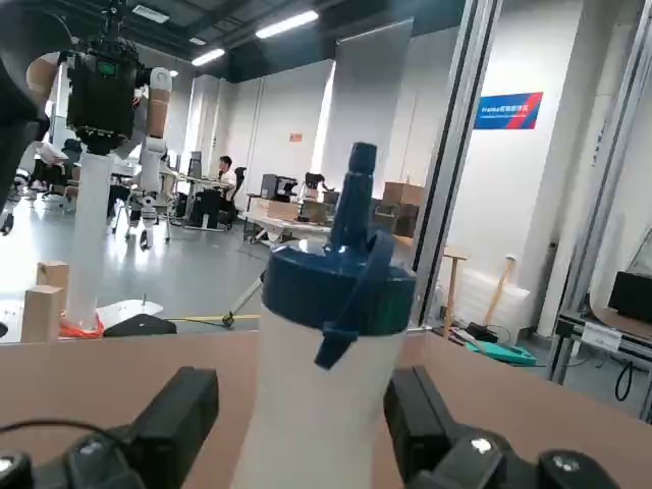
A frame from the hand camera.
Query: What's the distance to the spot at pixel (437, 20) from the camera position?
Result: Around 4.6 m.
Query: Say the depth of the spot at pixel (191, 144).
Result: Around 6.4 m.
Query: What's the depth of the spot at pixel (548, 25) in this frame?
Result: Around 3.1 m.
Query: Estimate the extra distance from the camera to the spot at pixel (478, 345) compared with the spot at pixel (28, 360).
Result: Around 2.6 m.
Query: Along the viewing direction, how far away is the spot at pixel (185, 318)?
Result: Around 2.5 m.
Query: What depth would a depth sensor at the camera report for the spot at pixel (216, 93)?
Result: Around 6.3 m.
